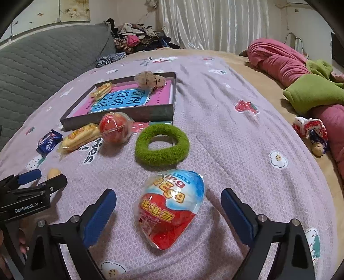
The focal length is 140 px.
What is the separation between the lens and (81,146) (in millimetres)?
223

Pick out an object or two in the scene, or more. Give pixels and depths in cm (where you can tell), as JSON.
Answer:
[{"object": "wrapped red-and-blue toy egg", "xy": [170, 209], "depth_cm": 9.0}, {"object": "small doll", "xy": [312, 134]}, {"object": "green fuzzy ring", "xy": [161, 144]}]

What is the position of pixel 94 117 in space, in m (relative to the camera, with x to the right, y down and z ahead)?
(-0.170, -0.054, 0.265)

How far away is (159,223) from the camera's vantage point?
87mm

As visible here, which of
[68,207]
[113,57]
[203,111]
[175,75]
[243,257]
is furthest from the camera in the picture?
[113,57]

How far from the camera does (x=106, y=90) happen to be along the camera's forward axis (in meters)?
0.39

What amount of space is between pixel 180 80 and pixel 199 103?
164mm

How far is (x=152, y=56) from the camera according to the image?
963 millimetres

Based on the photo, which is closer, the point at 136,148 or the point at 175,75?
the point at 136,148

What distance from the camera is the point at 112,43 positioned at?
50.56 inches

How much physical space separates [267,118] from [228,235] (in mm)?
258

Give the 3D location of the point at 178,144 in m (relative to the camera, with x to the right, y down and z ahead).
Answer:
(0.008, 0.006, 0.171)

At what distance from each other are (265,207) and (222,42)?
2796mm

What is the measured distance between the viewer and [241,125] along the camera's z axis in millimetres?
225

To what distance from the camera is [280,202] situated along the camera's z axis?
11.2 cm

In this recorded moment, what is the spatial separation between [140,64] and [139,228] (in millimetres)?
776

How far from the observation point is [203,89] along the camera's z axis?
0.36m

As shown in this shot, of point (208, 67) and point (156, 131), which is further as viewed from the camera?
point (208, 67)
